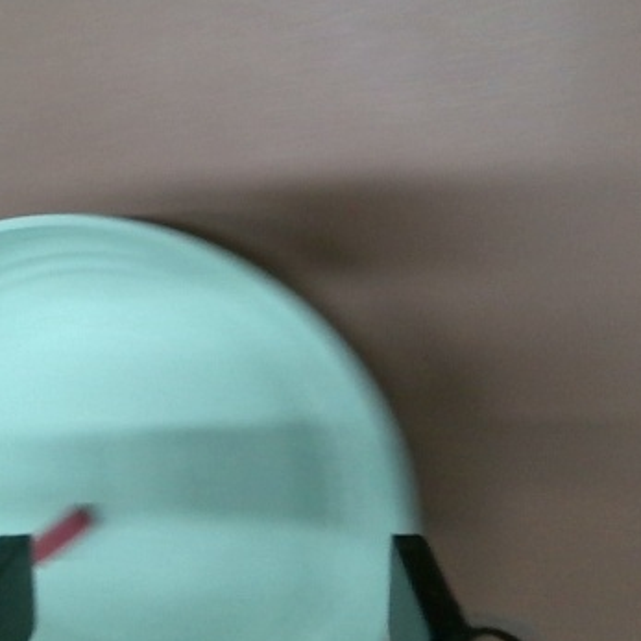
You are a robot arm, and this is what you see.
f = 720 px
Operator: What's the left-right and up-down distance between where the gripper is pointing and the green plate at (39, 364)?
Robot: Left: 61 mm, up: 31 mm.
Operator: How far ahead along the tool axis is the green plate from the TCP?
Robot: 72 mm.
